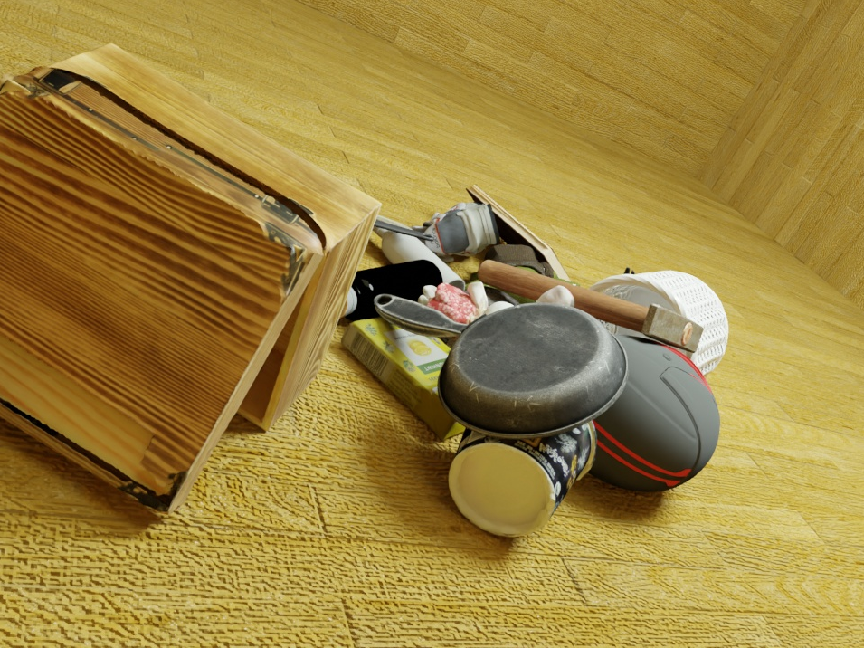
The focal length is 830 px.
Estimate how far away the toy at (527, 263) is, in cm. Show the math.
Opposite edges: (486, 250), (528, 301)
True size parallel to the image plane ~ 10.3 cm
Apparent size = sqrt((528 - 486)**2 + (301 - 250)**2) = 66 px
Depth = focal length * true size / apparent size = 830 * 10.3 / 66 = 129.5 cm
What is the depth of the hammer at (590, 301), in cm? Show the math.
Opposite edges: (480, 266), (699, 338)
True size parallel to the image plane ~ 29.7 cm
Apparent size = sqrt((699 - 480)**2 + (338 - 266)**2) = 231 px
Depth = focal length * true size / apparent size = 830 * 29.7 / 231 = 106.7 cm
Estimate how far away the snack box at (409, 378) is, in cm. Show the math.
Opposite edges: (351, 322), (463, 430)
True size parallel to the image plane ~ 18.0 cm
Apparent size = sqrt((463 - 351)**2 + (430 - 322)**2) = 156 px
Depth = focal length * true size / apparent size = 830 * 18.0 / 156 = 95.8 cm
